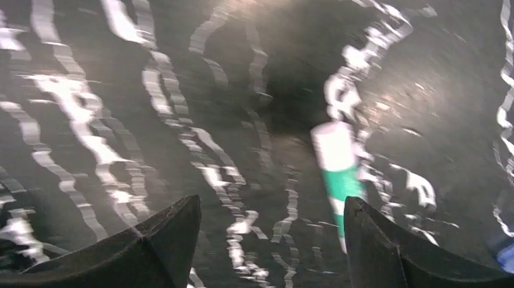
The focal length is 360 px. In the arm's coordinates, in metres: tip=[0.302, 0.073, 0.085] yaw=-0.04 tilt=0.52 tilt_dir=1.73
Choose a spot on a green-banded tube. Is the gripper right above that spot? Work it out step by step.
Green-banded tube: at (336, 158)
Going straight down, the gripper lands at: (286, 149)
Error right in the image ≈ 0.030 m
Error up in the image ≈ -0.001 m
Image right, in the arm's axes = (cos(yaw), sin(yaw)) = (cos(-0.04), sin(-0.04)) = (0.999, -0.040)
Image up, in the arm's axes = (-sin(yaw), cos(yaw)) = (0.040, 0.999)
Move = error right * image right + error up * image up = 0.030 * (0.999, -0.040) + (-0.001) * (0.040, 0.999) = (0.030, -0.002) m
Goal = tip + move = (0.302, 0.073) + (0.030, -0.002) = (0.332, 0.071) m
Length of the move = sqrt(0.030^2 + (-0.002)^2) = 0.030 m
Lined up (within 0.02 m)? 0.030 >= 0.02, so no
